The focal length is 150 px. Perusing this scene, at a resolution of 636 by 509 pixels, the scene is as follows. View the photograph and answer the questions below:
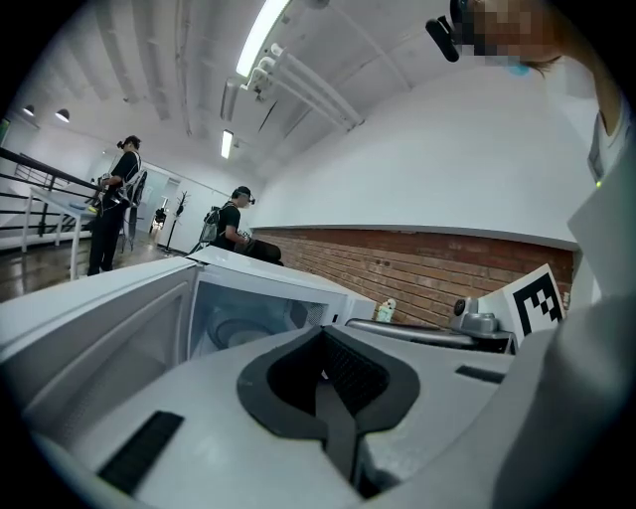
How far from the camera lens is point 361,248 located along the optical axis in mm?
1179

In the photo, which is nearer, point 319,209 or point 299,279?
point 299,279

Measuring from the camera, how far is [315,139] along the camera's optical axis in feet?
7.81

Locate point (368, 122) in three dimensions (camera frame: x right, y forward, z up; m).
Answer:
(0.564, 1.369, 1.504)

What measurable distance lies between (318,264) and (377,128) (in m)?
1.55

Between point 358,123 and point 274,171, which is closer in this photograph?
point 358,123

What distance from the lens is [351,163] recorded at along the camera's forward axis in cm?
139.0

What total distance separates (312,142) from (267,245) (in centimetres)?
225.9

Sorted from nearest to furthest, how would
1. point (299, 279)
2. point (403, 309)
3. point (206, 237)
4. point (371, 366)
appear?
point (371, 366) < point (299, 279) < point (403, 309) < point (206, 237)

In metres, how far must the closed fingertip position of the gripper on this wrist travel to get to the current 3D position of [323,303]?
0.25

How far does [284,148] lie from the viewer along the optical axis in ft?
9.32

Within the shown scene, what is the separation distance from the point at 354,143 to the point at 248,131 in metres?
2.15

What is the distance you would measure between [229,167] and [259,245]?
12.697 feet

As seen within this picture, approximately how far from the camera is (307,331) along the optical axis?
102mm

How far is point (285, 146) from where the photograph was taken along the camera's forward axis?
9.122 feet

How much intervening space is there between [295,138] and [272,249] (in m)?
2.35

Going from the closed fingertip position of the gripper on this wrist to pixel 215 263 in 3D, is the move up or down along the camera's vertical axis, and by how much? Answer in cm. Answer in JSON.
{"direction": "up", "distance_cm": 3.5}

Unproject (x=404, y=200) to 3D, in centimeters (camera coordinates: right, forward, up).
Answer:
(54.5, 85.3, 33.5)

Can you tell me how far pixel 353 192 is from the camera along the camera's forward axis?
4.098 ft

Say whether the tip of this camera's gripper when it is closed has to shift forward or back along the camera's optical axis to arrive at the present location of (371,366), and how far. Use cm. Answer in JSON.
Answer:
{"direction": "back", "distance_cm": 5.1}

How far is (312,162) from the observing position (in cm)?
216.7

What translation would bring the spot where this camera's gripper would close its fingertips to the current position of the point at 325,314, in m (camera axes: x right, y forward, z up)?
(0.007, 0.249, -0.101)

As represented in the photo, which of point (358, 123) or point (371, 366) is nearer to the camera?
point (371, 366)

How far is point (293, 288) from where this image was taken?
301 millimetres

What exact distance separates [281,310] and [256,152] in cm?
399.5

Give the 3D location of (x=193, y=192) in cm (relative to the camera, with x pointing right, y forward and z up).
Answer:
(-349.9, 329.2, 168.4)

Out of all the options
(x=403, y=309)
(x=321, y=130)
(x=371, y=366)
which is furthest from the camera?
(x=321, y=130)
